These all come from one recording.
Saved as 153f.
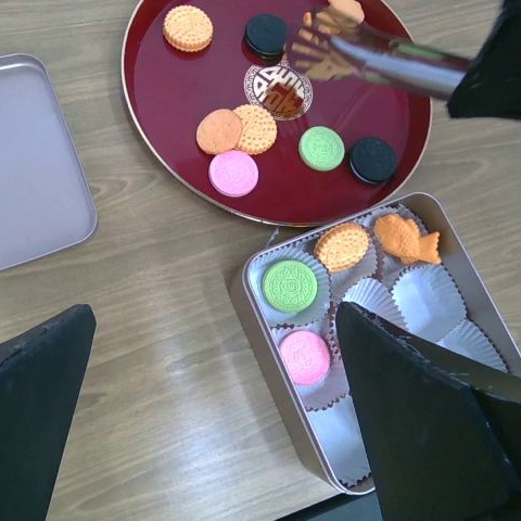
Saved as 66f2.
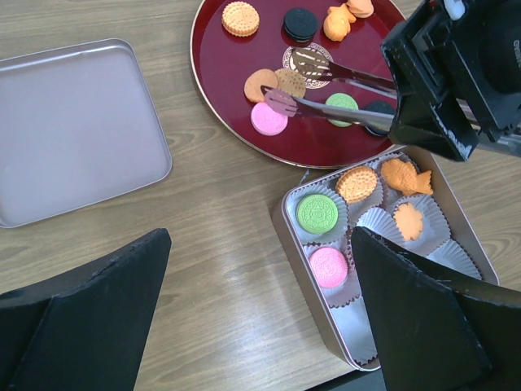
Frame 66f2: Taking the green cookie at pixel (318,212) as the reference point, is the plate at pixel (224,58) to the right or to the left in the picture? left
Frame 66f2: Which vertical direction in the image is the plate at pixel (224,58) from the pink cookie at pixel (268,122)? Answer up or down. up
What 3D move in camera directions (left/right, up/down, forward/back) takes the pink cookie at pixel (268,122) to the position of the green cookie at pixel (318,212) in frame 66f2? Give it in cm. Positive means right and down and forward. [5.3, 10.5, -2.6]
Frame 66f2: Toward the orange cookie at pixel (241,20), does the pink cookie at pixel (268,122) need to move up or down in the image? up
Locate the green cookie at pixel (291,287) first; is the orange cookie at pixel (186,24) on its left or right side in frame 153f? left
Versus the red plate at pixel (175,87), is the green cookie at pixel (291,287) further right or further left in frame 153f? right
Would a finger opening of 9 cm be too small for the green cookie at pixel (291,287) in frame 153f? nope
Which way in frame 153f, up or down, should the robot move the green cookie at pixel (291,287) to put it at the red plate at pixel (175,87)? up
